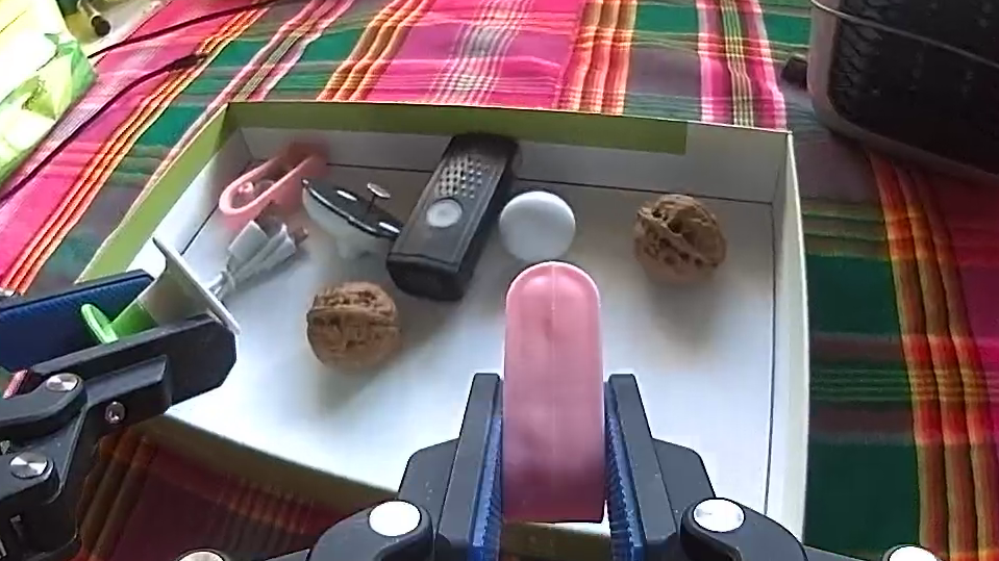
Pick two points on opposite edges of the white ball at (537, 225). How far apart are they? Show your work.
Physical size ≈ 2.6 cm
Edges: (499, 233), (575, 219)
Size in the image = √((575 - 499)² + (233 - 219)²) = 77 px
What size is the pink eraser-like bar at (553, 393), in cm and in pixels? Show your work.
Physical size ≈ 4.7 cm
Edges: (553, 262), (553, 520)
Size in the image = 520 - 262 = 258 px
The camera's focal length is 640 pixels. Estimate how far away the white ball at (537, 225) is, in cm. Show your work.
Distance = focal length × physical size / size in the image = 640 × 2.6 / 77 = 21.6 cm
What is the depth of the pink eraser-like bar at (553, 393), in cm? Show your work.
Distance = focal length × physical size / size in the image = 640 × 4.7 / 258 = 11.7 cm
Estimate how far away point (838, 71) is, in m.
0.234
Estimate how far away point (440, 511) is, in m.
0.082
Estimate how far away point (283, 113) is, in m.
0.256
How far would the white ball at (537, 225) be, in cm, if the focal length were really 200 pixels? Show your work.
Distance = focal length × physical size / size in the image = 200 × 2.6 / 77 = 6.8 cm
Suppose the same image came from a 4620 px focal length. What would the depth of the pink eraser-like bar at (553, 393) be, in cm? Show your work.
Distance = focal length × physical size / size in the image = 4620 × 4.7 / 258 = 84.2 cm
